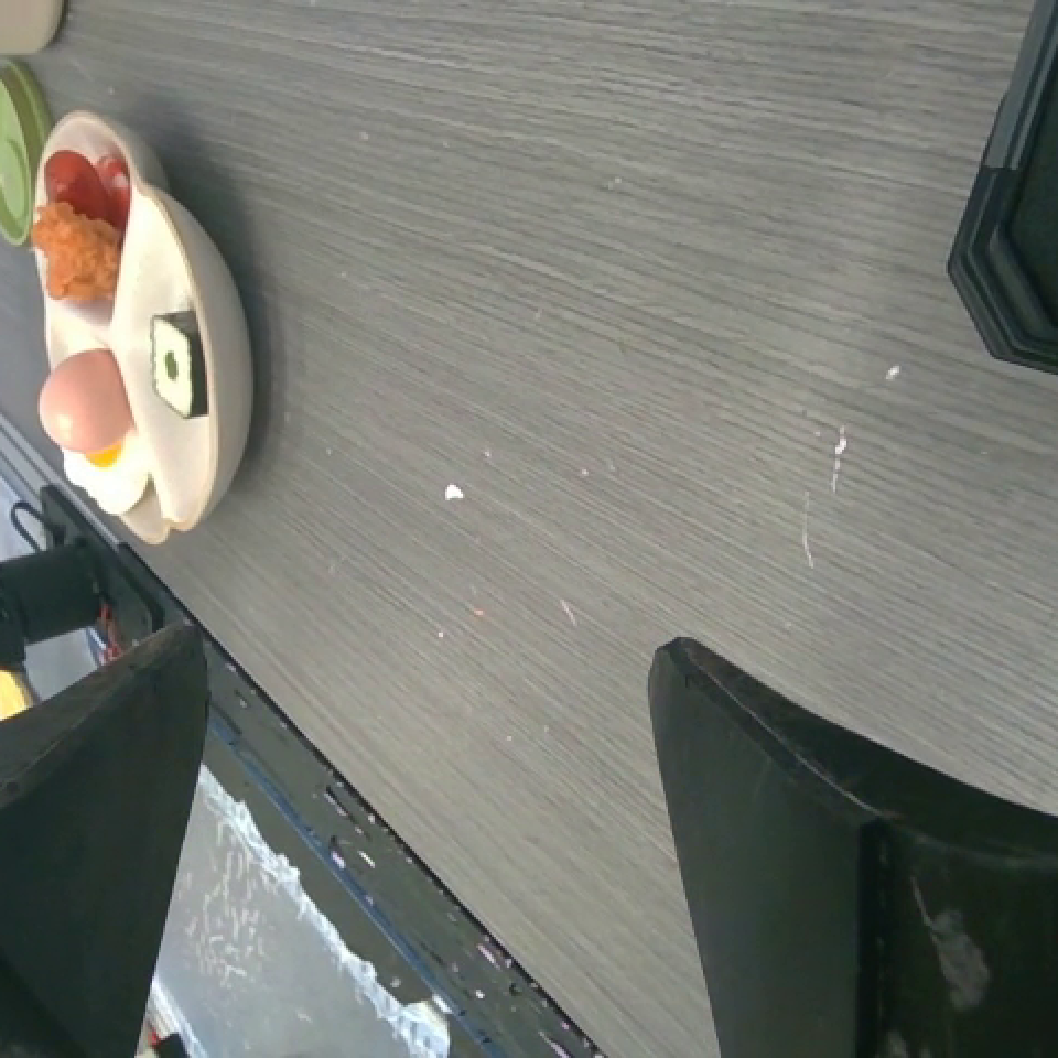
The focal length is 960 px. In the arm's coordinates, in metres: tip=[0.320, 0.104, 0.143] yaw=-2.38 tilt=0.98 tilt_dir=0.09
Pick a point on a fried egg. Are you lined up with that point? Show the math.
Fried egg: pixel (109, 472)
Going straight down, the gripper lands at: (852, 497)
Error right in the image ≈ -0.404 m
Error up in the image ≈ -0.070 m (measured in the arm's xy plane; from this camera angle, the point appears above the landing spot)
Image right, in the arm's axes = (cos(yaw), sin(yaw)) = (cos(-2.38), sin(-2.38)) = (-0.724, -0.690)
Image up, in the arm's axes = (-sin(yaw), cos(yaw)) = (0.690, -0.724)
Move = error right * image right + error up * image up = -0.404 * (-0.724, -0.690) + (-0.070) * (0.690, -0.724) = (0.244, 0.329) m
Target = tip + move = (0.320, 0.104) + (0.244, 0.329) = (0.564, 0.433) m
Length of the move = sqrt(0.244^2 + 0.329^2) = 0.410 m
Lined up (within 0.02 m)? 0.410 >= 0.02, so no
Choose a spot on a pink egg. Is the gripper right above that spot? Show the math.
Pink egg: pixel (82, 391)
Going straight down, the gripper lands at: (852, 497)
Error right in the image ≈ -0.375 m
Error up in the image ≈ -0.018 m (measured in the arm's xy plane; from this camera angle, the point appears above the landing spot)
Image right, in the arm's axes = (cos(yaw), sin(yaw)) = (cos(-2.38), sin(-2.38)) = (-0.724, -0.690)
Image up, in the arm's axes = (-sin(yaw), cos(yaw)) = (0.690, -0.724)
Move = error right * image right + error up * image up = -0.375 * (-0.724, -0.690) + (-0.018) * (0.690, -0.724) = (0.259, 0.272) m
Target = tip + move = (0.320, 0.104) + (0.259, 0.272) = (0.579, 0.376) m
Length of the move = sqrt(0.259^2 + 0.272^2) = 0.376 m
Lined up (within 0.02 m)? 0.376 >= 0.02, so no
